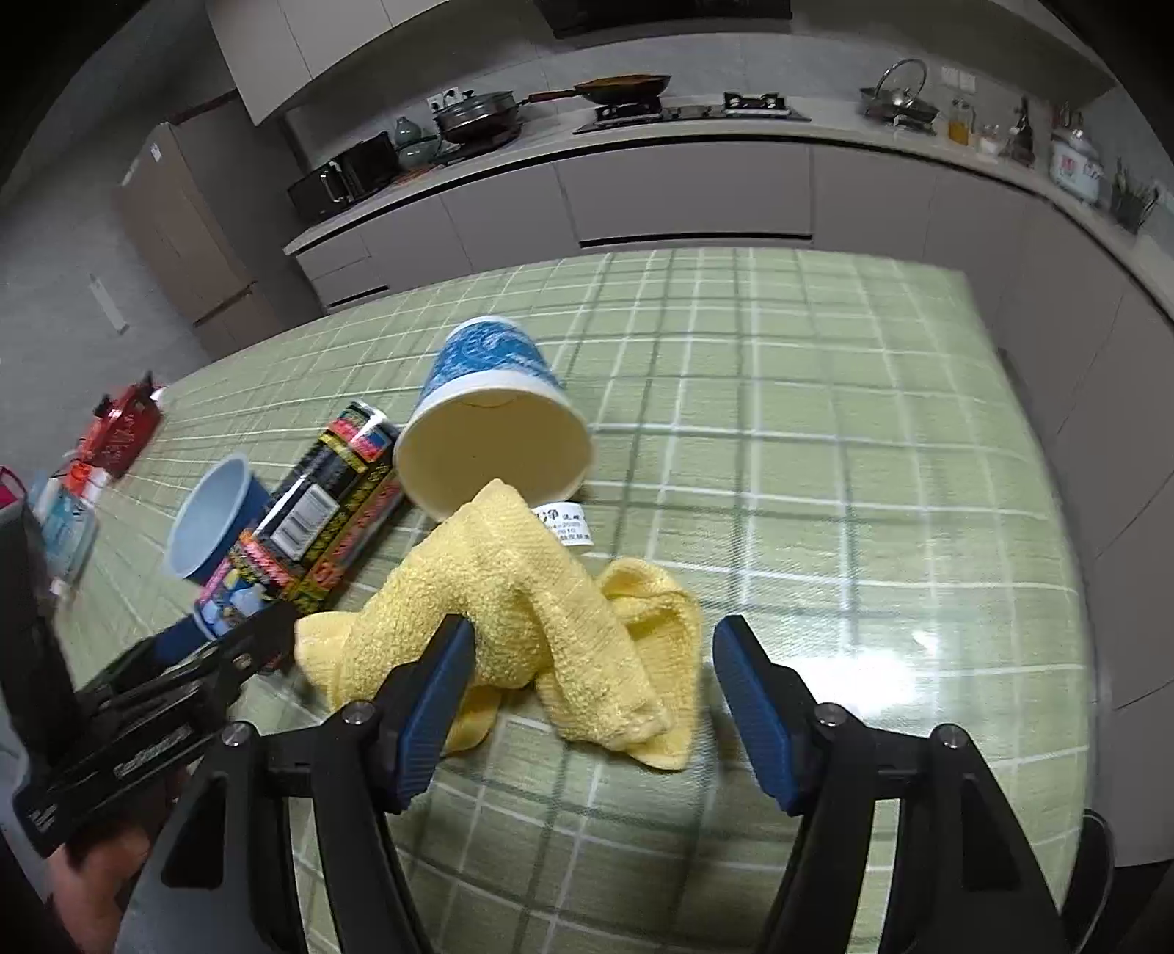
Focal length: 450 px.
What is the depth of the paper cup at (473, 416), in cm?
15.3
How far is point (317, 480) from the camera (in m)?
0.166
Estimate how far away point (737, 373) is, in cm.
20.7
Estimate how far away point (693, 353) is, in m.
0.222
